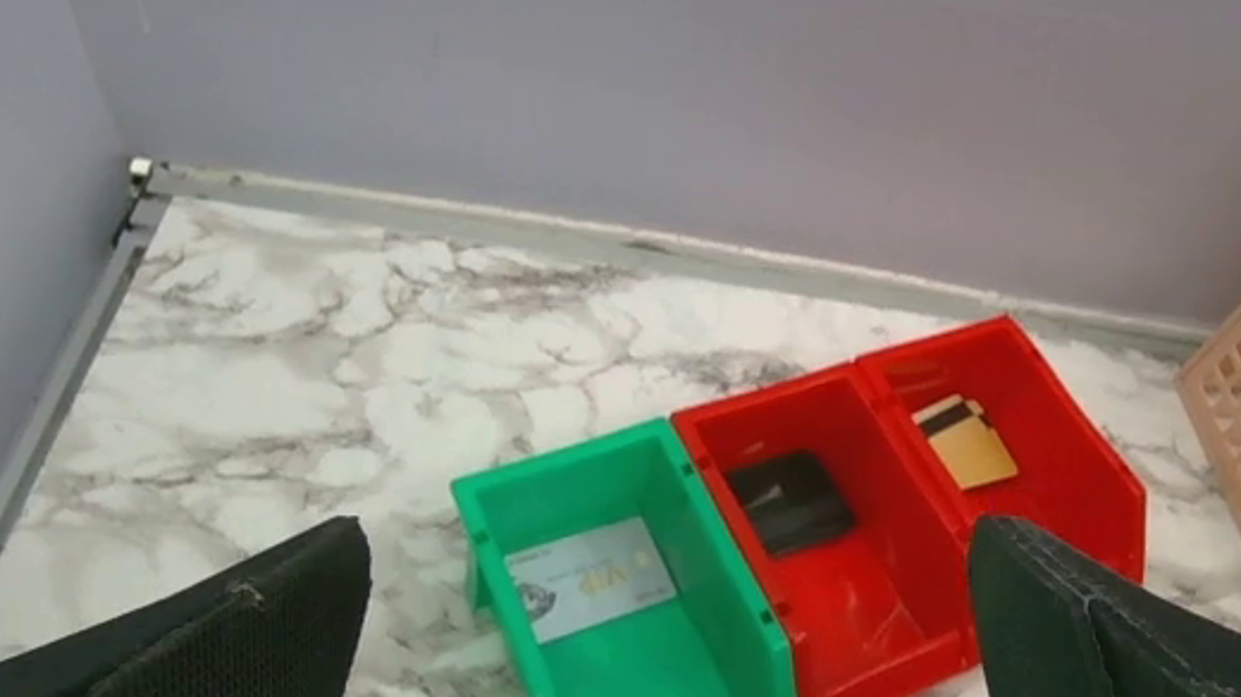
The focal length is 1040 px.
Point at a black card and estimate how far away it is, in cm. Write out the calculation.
Pixel: (795, 502)
Endpoints: (769, 458), (818, 546)
Apparent size = √((818 − 769)² + (546 − 458)²) = 101 px
Actual size ≈ 6.1 cm
Distance = focal length × actual size / apparent size = 1040 × 6.1 / 101 = 62.8 cm
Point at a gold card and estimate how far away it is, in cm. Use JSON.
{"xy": [970, 445], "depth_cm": 66.3}
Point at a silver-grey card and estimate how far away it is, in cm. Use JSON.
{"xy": [595, 578], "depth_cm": 57.6}
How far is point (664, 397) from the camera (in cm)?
65.7
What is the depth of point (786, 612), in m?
0.504
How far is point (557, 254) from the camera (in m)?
0.708
